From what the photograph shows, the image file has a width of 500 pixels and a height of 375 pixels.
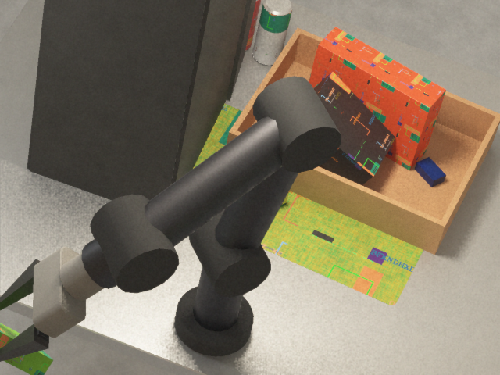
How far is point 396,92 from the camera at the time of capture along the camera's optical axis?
3.357m

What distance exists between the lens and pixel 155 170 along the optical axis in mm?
3222

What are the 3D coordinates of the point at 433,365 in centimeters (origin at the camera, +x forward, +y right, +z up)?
(318.5, 29.6, -28.7)

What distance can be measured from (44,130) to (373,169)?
566 mm

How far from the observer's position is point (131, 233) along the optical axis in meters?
2.734

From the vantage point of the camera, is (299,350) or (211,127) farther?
(211,127)

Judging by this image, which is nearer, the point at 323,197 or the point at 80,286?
the point at 80,286

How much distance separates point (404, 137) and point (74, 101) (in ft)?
1.979

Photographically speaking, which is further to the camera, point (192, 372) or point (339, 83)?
point (339, 83)

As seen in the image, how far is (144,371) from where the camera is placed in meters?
3.930

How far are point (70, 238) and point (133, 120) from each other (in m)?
0.236

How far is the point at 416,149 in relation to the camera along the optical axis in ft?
11.206

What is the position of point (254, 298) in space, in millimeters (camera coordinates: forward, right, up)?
(3218, 7, -182)

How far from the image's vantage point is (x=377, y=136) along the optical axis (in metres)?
3.402

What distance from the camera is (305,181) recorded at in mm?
3353

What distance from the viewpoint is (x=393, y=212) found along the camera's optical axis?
10.872 feet

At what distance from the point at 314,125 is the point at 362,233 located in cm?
59.2

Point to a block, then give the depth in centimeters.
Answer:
(430, 172), 343.5 centimeters
